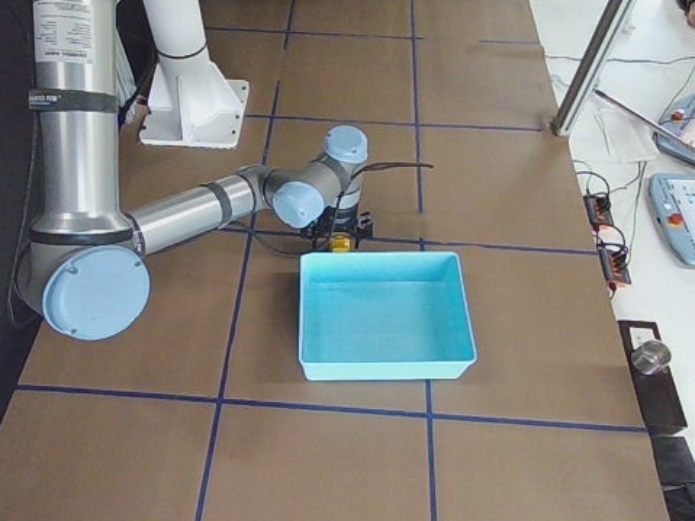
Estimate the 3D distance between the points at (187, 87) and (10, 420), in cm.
84.3
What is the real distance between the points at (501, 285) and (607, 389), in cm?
28.6
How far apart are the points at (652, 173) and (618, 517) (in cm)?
98.0
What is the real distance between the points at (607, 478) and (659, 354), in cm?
30.4
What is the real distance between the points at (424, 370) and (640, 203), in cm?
86.7
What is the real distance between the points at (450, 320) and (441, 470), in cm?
29.9
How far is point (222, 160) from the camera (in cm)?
138.6
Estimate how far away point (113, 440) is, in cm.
98.3
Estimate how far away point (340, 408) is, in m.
1.011
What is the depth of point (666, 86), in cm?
172.6
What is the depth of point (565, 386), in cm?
104.2
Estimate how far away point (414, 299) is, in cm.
114.5
